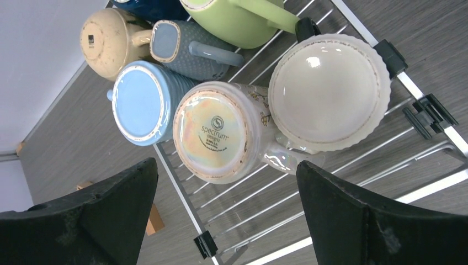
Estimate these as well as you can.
Operator: After img = np.fliplr(img), which side of the white ribbed cup @ x=330, y=90 is the pearly cup @ x=212, y=132 on, right or left?
Robot: right
Operator: If things can only be pushed leftward in the camera's view, which of the white ribbed cup @ x=330, y=90 or the pearly cup @ x=212, y=132 should be pushed to widen the gap between them?
Robot: the pearly cup
Operator: A scanner reads this picture one horizontal line at a time, beginning with the top line. Which of the white ribbed cup @ x=330, y=90 or the pearly cup @ x=212, y=132 does it reach first?
Robot: the white ribbed cup
